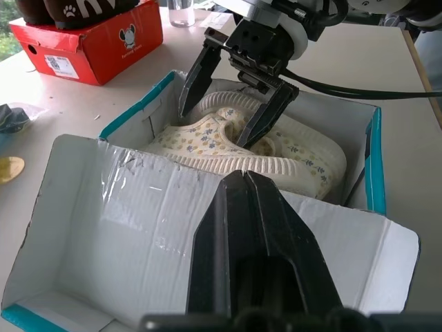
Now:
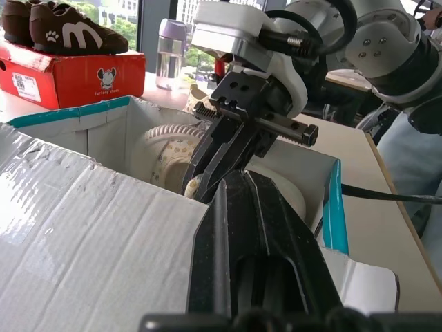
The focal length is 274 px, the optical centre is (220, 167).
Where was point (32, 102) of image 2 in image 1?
[71, 80]
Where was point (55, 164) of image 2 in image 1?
[150, 169]
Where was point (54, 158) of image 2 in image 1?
[147, 164]
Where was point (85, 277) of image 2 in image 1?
hidden
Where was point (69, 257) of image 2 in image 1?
[185, 236]
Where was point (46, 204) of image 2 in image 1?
[155, 201]
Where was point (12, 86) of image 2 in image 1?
[48, 68]
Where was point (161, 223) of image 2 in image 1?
hidden
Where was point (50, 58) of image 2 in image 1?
[77, 36]
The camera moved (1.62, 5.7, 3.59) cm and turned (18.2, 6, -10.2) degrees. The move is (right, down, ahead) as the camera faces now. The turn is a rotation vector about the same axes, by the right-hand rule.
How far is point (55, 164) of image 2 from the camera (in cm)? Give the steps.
Match in image 1: (150, 169)
Lens distortion: small
Without the rotation = (150, 169) rotated by (-18.2, -6, 10.2) degrees = (107, 244)
Shift in y = 244 - 164 = 80 px
Pixels from centre = 244 - 167 = 77 px
Depth = (focal length × move down - pixels from centre × move ahead) / shift = (274 × 5.7 - 77 × 3.59) / 80 = (1561.8 - 276.43) / 80 = 1285.37 / 80 = 16.1 cm
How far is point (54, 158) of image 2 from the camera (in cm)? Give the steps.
Match in image 1: (147, 164)
Lens distortion: small
Without the rotation = (147, 164) rotated by (-18.2, -6, 10.2) degrees = (105, 238)
Shift in y = 238 - 158 = 80 px
Pixels from centre = 238 - 167 = 71 px
Depth = (focal length × move down - pixels from centre × move ahead) / shift = (274 × 5.7 - 71 × 3.59) / 80 = (1561.8 - 254.89) / 80 = 1306.91 / 80 = 16.3 cm
